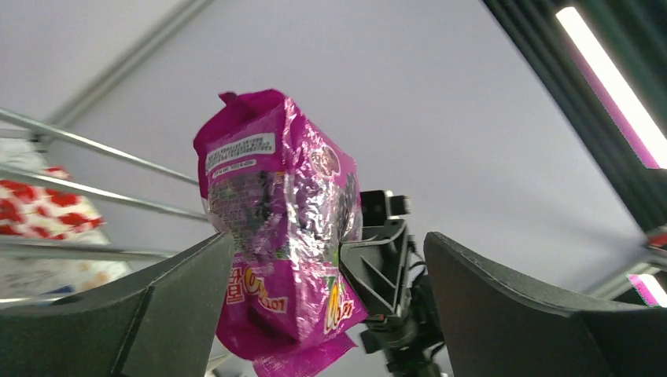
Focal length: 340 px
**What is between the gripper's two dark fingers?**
A shiny purple-pink plastic package.

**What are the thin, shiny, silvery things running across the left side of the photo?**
They are metal bars, like those of a wire rack or shelf.

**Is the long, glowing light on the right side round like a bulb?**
No, it's a long, straight strip.

**Tell me how far the end effector's fingertips are from the bag seen at column 275, row 227. Reply in plain English.**
The bag seen at column 275, row 227 is located 4.4 centimeters from the end effector's fingertips.

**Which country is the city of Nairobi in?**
Kenya

